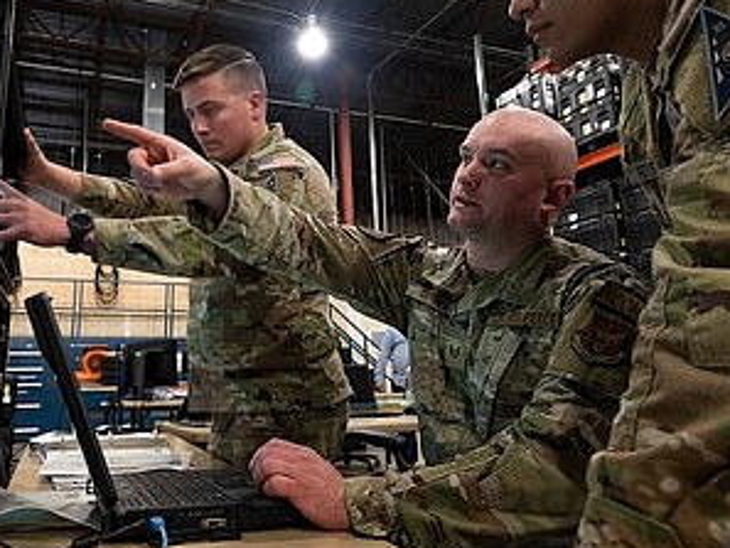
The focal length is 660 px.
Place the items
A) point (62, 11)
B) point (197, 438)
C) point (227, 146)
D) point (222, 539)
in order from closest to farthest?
point (222, 539) < point (227, 146) < point (197, 438) < point (62, 11)

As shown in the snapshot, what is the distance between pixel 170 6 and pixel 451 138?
5.00 meters

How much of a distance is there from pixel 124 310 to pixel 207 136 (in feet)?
22.0

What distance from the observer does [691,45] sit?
0.67 m

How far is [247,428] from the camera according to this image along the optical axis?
5.47ft

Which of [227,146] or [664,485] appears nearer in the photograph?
[664,485]

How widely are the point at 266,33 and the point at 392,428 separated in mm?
4750

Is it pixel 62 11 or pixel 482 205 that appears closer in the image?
pixel 482 205

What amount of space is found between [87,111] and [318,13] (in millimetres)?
3335

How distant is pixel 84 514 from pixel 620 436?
0.71 metres

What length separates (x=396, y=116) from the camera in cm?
886

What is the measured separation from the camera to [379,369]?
7.41m

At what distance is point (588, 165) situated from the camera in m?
3.21

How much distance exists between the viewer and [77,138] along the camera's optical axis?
27.0 ft

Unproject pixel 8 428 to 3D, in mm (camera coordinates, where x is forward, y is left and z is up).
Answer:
(1343, 756, -325)

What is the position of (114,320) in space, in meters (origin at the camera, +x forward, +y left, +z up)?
(7.86, 3.10, -0.56)

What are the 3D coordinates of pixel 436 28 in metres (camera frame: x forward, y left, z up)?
(7.00, -0.72, 2.63)

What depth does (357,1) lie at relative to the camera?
6331 mm

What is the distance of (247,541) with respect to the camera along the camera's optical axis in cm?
90

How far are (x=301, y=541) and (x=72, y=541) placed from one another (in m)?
0.30

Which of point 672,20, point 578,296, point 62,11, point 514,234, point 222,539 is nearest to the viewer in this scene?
point 672,20

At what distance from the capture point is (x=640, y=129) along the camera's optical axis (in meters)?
0.98

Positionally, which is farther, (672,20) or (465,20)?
(465,20)
